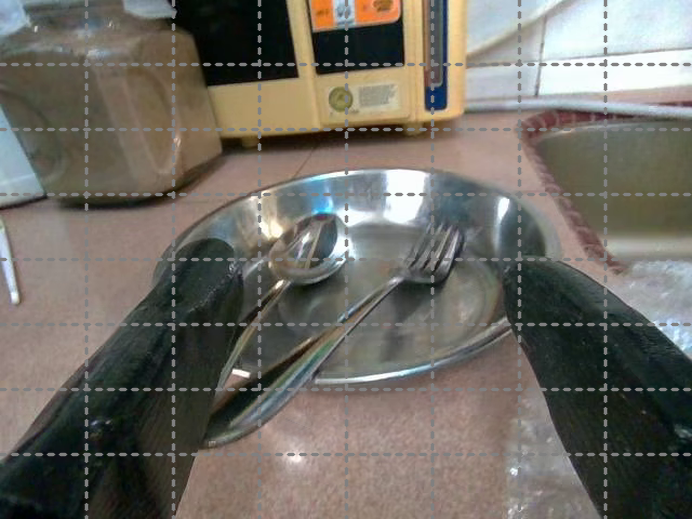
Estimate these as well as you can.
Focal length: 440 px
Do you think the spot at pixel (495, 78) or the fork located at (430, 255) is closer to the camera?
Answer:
The fork located at (430, 255)
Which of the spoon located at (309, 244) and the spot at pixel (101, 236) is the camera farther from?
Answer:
The spot at pixel (101, 236)
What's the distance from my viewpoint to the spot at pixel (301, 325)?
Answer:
Approximately 0.187m
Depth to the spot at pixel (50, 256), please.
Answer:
Approximately 0.272m
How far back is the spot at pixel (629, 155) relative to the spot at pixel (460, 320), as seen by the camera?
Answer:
Approximately 0.240m
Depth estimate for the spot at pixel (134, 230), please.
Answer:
Approximately 0.293m
